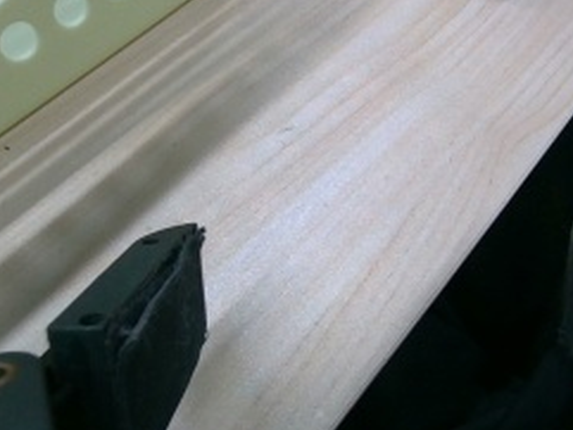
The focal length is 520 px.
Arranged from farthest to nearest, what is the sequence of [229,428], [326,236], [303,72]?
[303,72] → [326,236] → [229,428]

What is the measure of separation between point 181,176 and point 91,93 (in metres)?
0.04

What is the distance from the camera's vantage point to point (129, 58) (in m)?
0.15

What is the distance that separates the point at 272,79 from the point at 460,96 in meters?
0.06

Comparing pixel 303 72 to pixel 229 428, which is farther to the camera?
pixel 303 72

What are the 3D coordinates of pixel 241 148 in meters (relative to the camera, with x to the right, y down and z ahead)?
(-0.012, -0.018, 0.139)

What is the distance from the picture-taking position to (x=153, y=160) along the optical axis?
0.449ft

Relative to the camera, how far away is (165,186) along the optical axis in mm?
133

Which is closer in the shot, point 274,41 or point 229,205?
point 229,205

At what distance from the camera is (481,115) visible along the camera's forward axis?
14.5 cm

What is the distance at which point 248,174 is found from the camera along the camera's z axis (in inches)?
5.31

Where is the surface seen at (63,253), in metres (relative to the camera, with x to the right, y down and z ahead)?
(-0.051, 0.009, 0.124)

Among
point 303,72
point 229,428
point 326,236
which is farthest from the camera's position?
point 303,72

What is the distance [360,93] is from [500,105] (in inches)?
1.64

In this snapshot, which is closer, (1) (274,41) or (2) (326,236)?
(2) (326,236)

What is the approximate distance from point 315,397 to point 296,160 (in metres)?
0.06

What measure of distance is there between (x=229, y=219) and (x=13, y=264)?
0.05 meters

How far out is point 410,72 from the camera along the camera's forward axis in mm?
152

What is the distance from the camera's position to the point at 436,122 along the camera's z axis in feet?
0.47

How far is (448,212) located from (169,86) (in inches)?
3.31

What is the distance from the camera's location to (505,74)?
15.2cm

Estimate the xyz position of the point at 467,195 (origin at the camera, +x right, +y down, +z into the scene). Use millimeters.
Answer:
(48, -5, 132)

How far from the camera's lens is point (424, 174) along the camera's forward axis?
135 mm
